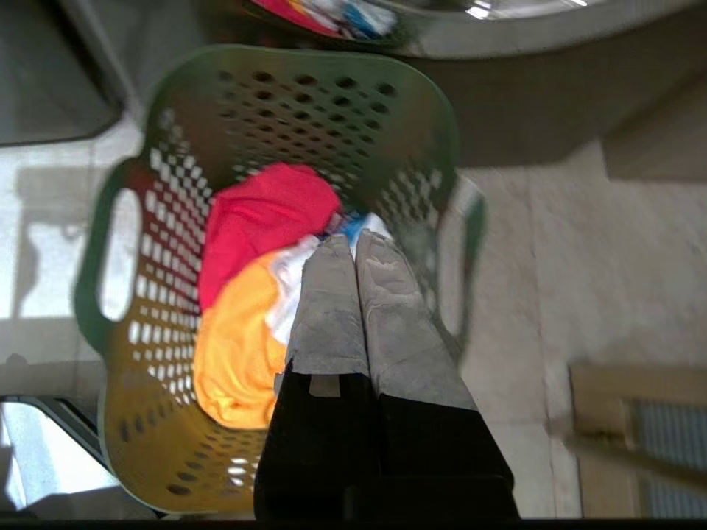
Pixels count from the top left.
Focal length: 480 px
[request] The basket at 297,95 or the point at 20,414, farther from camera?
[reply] The basket at 297,95.
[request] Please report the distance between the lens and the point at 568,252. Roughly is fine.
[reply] 798 mm.
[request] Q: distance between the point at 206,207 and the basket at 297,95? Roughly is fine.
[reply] 220 mm.
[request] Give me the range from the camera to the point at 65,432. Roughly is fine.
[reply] 394 mm.
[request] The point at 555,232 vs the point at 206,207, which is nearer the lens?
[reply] The point at 206,207.
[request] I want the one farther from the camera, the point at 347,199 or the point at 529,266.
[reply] The point at 529,266.
